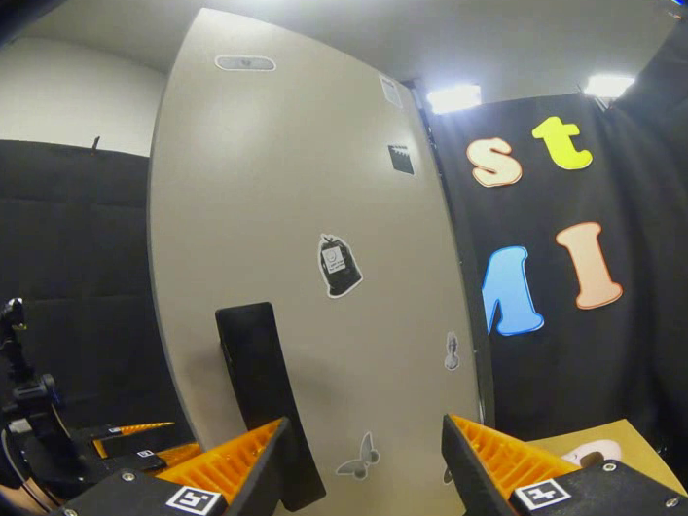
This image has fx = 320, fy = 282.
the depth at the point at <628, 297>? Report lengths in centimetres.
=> 67.5 cm
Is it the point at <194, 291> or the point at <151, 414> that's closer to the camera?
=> The point at <194, 291>
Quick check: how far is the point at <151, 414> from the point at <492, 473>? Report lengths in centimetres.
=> 115.9 cm
